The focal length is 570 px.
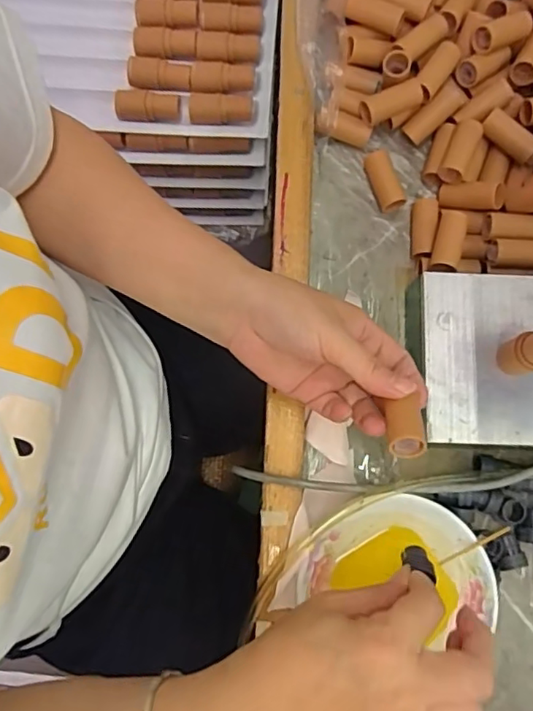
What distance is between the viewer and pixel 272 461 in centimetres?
40.9

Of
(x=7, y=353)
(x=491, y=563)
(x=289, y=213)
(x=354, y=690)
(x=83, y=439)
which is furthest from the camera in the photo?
(x=289, y=213)

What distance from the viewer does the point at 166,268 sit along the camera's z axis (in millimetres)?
354

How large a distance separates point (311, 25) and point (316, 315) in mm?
269

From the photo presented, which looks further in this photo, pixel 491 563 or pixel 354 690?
pixel 491 563

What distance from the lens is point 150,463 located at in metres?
0.431

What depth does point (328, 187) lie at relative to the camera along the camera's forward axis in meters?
0.473

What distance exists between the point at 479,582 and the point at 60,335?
32.3cm

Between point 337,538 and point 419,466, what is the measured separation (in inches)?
3.26

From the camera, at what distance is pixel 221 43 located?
0.516 metres

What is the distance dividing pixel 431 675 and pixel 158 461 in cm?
23.9

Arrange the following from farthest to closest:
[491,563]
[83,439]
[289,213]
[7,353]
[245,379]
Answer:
[245,379] > [289,213] > [491,563] > [83,439] > [7,353]

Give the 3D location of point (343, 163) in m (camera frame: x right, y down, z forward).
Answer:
(0.064, -0.161, 0.476)

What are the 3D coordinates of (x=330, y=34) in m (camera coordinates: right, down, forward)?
(0.053, -0.266, 0.471)

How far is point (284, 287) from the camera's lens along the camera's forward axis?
341 millimetres

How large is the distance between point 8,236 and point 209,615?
36.0 centimetres

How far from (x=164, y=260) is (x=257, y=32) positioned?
0.295 m

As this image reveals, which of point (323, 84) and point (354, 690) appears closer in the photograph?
point (354, 690)

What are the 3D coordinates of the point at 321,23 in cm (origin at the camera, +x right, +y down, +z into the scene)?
(4.4, -26.4, 45.2)

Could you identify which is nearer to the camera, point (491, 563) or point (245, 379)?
point (491, 563)

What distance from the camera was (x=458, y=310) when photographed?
1.336 feet

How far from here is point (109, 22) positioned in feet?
1.735

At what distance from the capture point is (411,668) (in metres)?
0.288
